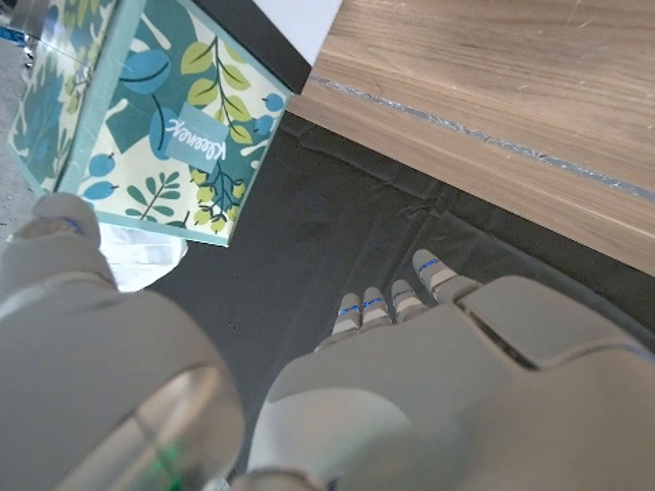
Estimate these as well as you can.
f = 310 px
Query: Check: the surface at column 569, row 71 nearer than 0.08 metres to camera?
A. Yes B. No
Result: B. No
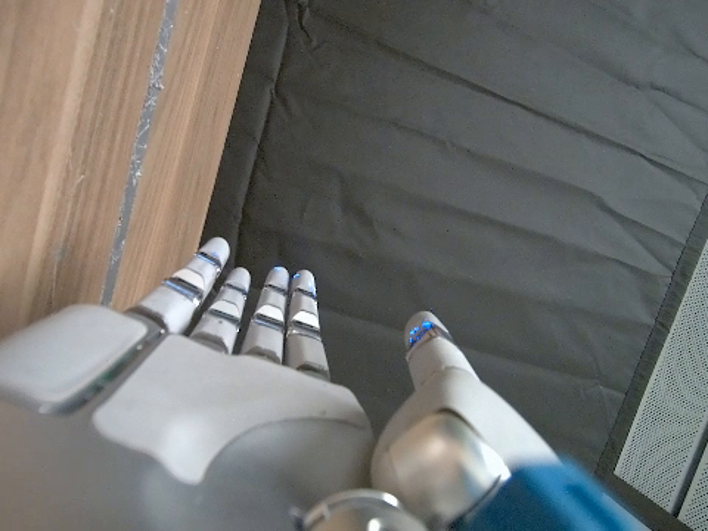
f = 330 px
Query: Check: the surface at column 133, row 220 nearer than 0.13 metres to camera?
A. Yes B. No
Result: B. No
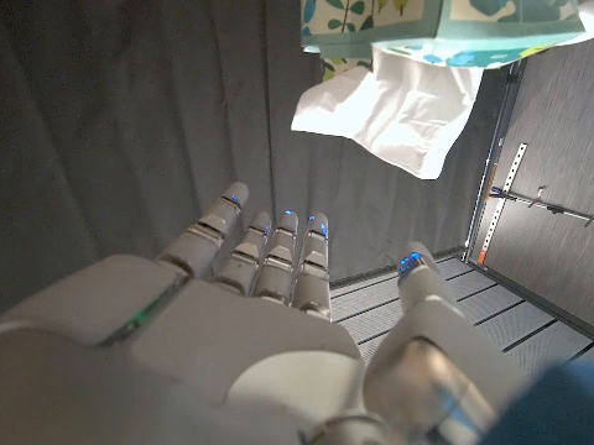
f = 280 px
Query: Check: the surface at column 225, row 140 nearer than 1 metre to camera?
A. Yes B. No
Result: A. Yes
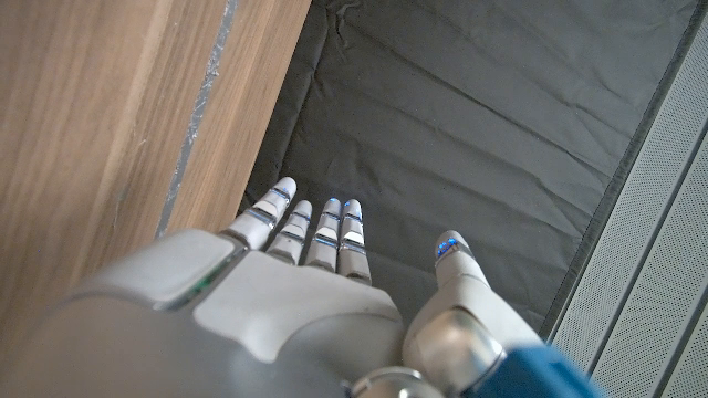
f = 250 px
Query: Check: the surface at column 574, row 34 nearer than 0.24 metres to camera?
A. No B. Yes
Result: A. No
